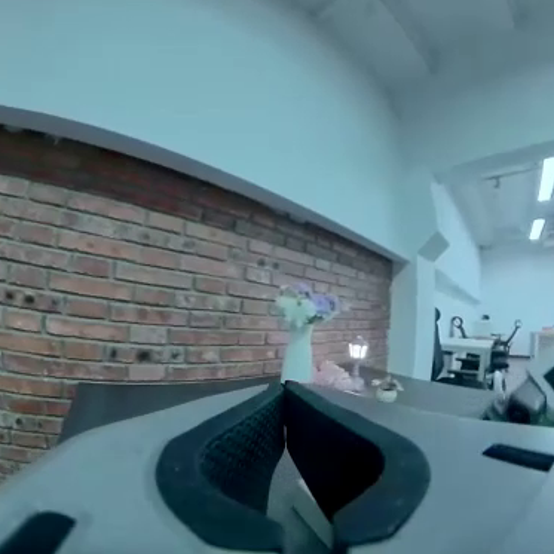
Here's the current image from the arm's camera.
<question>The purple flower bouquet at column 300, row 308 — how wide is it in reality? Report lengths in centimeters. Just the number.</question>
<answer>15.8</answer>
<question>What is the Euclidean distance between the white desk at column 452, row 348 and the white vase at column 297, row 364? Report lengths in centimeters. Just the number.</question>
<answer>238.0</answer>
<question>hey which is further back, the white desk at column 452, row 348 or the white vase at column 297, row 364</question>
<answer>white desk</answer>
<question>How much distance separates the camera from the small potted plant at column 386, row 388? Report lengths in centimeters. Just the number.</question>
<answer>61.0</answer>
